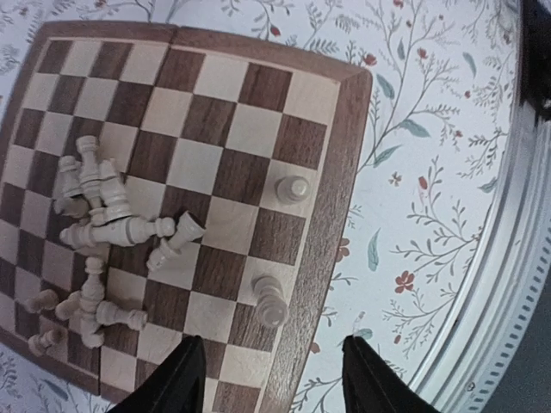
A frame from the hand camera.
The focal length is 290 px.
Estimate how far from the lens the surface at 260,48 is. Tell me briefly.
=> Along the camera's viewing axis, the surface at 260,48 is 0.180 meters out.
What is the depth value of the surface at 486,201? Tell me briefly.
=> The camera sees the surface at 486,201 at a depth of 0.216 meters.
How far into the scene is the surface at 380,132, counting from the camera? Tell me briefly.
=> From the lens, the surface at 380,132 is about 0.210 meters away.
